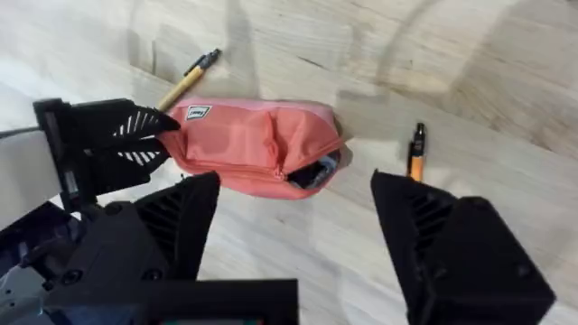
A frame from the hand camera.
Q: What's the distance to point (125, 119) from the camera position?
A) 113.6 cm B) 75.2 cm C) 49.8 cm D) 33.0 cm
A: D
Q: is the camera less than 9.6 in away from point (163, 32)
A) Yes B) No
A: B
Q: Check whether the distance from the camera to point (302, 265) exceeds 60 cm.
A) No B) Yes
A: A
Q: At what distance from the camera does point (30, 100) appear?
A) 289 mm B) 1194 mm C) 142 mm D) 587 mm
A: D
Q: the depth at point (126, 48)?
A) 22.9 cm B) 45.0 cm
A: B
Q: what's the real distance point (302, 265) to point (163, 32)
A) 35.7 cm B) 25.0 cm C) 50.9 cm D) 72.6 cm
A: A
